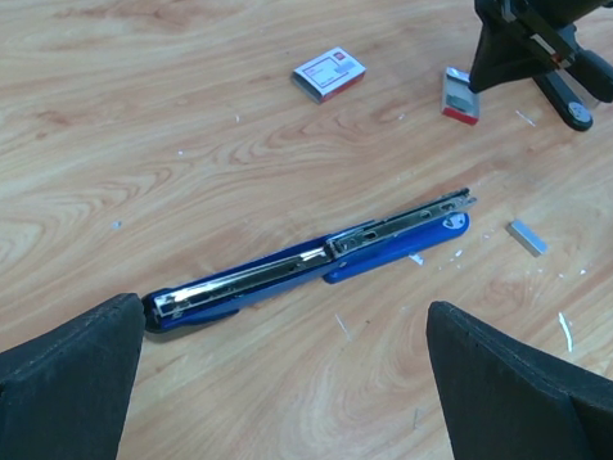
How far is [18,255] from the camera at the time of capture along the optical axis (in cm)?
31.6

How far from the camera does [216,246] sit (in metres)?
0.363

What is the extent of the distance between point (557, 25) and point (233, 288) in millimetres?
319

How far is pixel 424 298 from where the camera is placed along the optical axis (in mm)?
393

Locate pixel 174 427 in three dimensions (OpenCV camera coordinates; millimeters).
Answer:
(-79, 117, 290)

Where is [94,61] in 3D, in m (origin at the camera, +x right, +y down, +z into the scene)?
(-0.180, -0.143, 0.420)

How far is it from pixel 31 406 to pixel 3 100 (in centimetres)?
36.5

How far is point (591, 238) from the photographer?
0.487 metres

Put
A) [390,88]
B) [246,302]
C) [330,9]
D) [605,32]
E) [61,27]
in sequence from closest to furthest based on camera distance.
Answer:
1. [246,302]
2. [61,27]
3. [390,88]
4. [330,9]
5. [605,32]

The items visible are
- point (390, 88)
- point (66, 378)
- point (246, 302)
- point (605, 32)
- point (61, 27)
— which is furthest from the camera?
point (605, 32)

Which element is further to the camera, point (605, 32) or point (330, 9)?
point (605, 32)

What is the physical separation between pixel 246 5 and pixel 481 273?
13.82 inches

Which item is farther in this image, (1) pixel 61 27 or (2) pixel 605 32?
(2) pixel 605 32

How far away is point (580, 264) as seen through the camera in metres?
0.465

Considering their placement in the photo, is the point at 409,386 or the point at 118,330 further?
the point at 409,386

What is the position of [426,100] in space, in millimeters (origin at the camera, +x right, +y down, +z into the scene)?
(122, -132, 523)

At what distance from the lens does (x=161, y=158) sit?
1.275 ft

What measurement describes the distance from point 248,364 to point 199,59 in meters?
0.284

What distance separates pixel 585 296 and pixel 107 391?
0.438 m

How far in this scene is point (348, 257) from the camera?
36.7 centimetres

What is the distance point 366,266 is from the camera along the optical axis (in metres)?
0.384

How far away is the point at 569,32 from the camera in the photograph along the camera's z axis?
412mm

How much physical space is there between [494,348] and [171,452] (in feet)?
0.773
